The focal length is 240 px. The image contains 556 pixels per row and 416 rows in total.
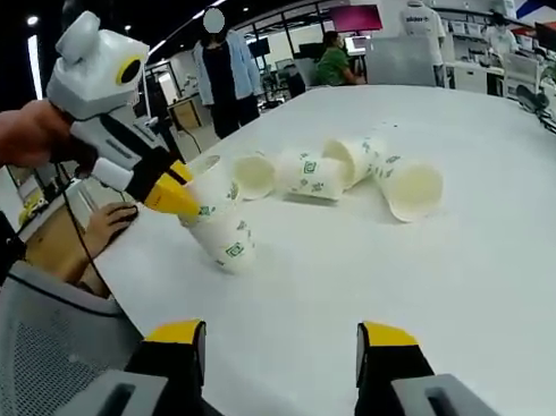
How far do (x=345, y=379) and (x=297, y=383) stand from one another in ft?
0.123

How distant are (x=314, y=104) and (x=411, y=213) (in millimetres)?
692

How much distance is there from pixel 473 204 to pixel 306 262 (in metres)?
0.241

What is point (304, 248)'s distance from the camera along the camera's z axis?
272 millimetres

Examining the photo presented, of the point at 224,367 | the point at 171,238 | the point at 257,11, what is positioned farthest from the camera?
the point at 257,11

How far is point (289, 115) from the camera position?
30.71 inches

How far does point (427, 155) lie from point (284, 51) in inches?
205.24

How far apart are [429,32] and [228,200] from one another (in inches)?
91.79

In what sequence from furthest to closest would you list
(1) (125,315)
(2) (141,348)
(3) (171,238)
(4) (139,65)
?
(3) (171,238), (1) (125,315), (4) (139,65), (2) (141,348)

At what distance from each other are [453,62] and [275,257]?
291.1 centimetres

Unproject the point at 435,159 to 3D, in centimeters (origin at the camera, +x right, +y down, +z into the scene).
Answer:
(27.9, -8.7, 35.1)

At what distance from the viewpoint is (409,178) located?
0.235 metres

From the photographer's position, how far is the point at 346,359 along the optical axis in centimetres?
15.7

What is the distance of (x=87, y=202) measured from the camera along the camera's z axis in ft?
4.438

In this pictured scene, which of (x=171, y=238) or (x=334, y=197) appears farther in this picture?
(x=171, y=238)

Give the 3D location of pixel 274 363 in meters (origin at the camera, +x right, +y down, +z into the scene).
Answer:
(-0.004, 0.131, 0.170)

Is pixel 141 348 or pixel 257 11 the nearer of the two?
pixel 141 348

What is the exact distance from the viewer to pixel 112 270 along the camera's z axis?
328 millimetres

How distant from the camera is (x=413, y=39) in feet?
3.342

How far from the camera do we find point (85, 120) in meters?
0.134

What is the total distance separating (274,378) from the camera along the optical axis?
0.159 m

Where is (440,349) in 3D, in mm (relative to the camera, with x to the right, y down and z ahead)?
(131, 115, 134)

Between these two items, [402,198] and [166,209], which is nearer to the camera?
[166,209]
